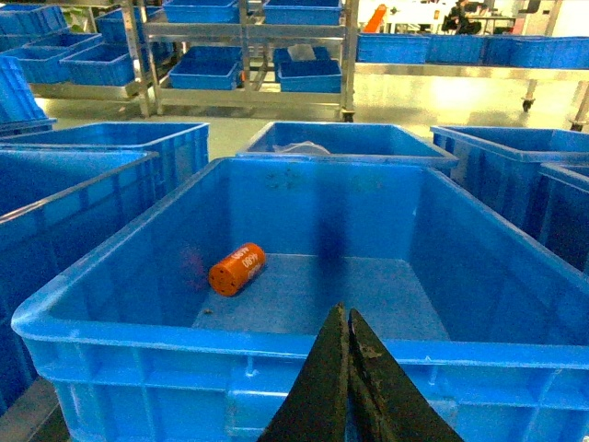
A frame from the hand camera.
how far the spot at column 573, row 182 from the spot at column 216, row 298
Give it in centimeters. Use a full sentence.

Going straight from the spot at column 573, row 182 to the spot at column 216, row 298 covers 50.0 centimeters.

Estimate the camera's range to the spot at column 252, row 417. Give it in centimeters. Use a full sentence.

The spot at column 252, row 417 appears at a camera distance of 16.7 centimeters.

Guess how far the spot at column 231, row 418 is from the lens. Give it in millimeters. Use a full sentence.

The estimated depth of the spot at column 231, row 418 from the camera is 167 millimeters.

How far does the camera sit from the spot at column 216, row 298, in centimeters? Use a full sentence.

The camera is separated from the spot at column 216, row 298 by 48.6 centimeters.

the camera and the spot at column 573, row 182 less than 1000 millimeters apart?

yes

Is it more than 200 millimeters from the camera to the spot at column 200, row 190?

yes

